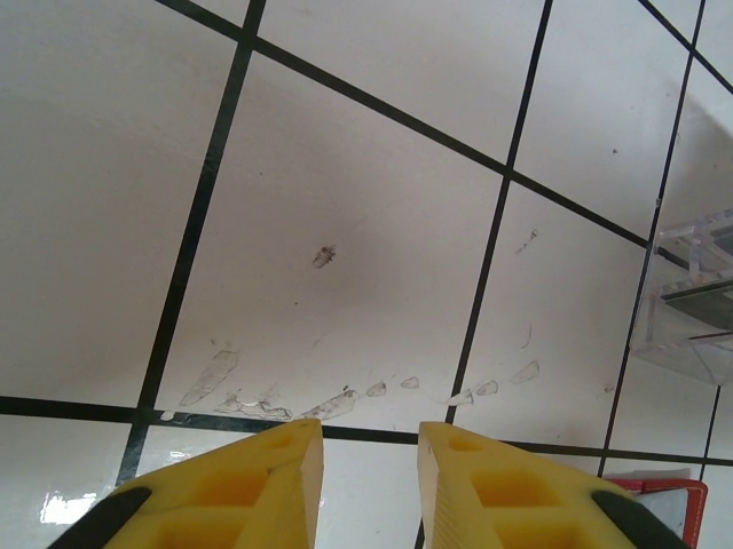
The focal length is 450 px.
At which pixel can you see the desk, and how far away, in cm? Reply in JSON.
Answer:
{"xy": [343, 173], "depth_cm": 13.4}

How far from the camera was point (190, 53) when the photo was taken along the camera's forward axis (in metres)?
0.111

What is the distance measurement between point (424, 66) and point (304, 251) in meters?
0.072

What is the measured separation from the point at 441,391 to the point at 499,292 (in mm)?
43

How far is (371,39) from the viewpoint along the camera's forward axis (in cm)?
13.5

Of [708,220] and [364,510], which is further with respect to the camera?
[708,220]

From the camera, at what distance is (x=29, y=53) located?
9.6 cm

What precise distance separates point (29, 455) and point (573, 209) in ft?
0.638

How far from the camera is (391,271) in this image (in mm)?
145

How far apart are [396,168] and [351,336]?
55 mm

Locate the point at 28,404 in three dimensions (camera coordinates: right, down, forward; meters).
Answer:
(-0.075, 0.028, 0.100)

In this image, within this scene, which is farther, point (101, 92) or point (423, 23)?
point (423, 23)

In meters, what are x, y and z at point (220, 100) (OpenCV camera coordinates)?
(-0.037, -0.045, 0.115)

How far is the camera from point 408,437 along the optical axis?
153 mm

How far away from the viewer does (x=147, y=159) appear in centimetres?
10.8

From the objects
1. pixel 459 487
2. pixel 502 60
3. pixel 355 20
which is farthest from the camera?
pixel 502 60

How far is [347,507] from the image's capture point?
5.63 inches

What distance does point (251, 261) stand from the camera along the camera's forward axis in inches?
4.82
